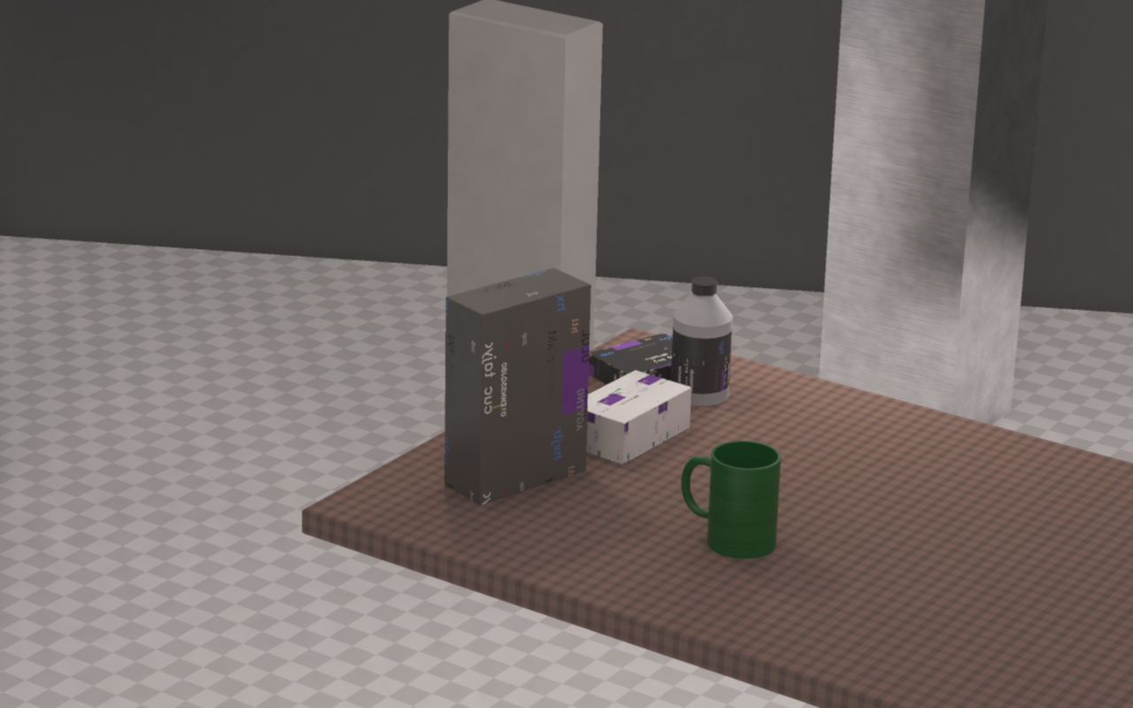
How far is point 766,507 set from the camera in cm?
298.9

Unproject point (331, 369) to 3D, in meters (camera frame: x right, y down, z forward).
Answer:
(-0.470, 0.031, 5.712)

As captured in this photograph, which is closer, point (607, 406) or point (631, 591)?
point (631, 591)

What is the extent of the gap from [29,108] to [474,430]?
3.397 metres

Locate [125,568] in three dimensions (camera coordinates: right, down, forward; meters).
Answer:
(-0.754, 0.367, 4.887)

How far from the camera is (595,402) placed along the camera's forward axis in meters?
3.247

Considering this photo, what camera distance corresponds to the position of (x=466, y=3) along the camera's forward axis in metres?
6.026

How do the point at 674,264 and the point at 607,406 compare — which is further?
the point at 674,264

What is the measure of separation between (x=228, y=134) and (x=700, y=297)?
3.028 m

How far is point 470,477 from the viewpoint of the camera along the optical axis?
10.204ft

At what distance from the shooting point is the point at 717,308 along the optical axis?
3.346 meters

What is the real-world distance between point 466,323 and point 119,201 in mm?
3385

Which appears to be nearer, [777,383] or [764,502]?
[764,502]

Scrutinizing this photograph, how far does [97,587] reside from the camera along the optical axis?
4822 millimetres

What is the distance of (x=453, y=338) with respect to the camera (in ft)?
10.086

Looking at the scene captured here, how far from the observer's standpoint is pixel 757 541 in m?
3.000

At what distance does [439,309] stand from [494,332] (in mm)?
2991

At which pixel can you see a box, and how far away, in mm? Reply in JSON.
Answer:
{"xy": [516, 384], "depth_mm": 3086}
